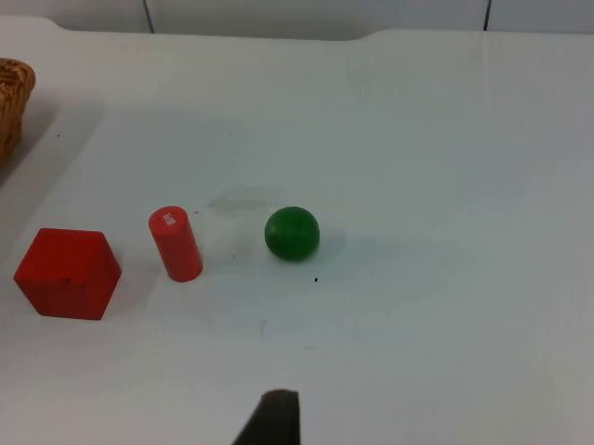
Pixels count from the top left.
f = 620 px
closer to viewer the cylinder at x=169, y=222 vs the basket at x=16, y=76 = cylinder
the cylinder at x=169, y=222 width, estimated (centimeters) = 3
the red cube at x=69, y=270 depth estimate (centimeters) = 44
